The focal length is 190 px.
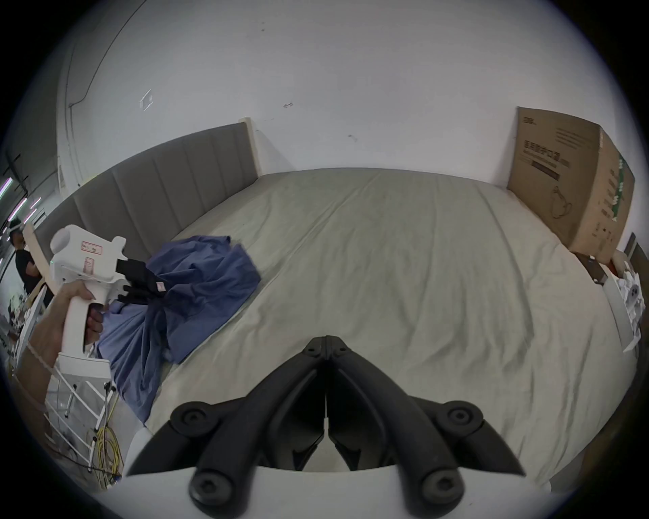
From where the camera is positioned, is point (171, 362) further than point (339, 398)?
Yes

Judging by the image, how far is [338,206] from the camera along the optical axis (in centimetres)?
56.7

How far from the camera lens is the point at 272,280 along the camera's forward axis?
1.153ft

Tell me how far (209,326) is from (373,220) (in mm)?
439

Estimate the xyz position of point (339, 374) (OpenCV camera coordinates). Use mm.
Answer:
(6, 50, 75)

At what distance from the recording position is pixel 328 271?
353 millimetres

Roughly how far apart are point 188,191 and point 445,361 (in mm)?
919

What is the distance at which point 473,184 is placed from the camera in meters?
0.70

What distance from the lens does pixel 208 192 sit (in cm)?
72.0

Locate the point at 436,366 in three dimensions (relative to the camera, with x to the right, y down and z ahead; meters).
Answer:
(0.144, 0.138, 0.195)

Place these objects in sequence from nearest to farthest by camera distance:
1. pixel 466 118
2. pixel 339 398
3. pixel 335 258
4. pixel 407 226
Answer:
1. pixel 339 398
2. pixel 335 258
3. pixel 407 226
4. pixel 466 118

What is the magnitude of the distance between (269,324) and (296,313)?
0.152 ft

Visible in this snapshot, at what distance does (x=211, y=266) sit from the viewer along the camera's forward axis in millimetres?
371

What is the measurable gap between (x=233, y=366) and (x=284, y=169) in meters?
1.10

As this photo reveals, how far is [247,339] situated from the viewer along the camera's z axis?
0.849ft

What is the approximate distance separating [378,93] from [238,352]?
1.09 meters

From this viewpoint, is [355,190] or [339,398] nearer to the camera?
[339,398]

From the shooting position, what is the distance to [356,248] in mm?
398

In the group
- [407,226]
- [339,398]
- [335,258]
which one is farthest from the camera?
[407,226]

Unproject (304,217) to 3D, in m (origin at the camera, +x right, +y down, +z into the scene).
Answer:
(-0.055, -0.118, 0.529)

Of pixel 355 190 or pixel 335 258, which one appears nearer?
pixel 335 258

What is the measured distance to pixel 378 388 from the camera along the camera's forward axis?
59 millimetres

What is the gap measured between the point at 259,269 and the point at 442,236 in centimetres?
42.1
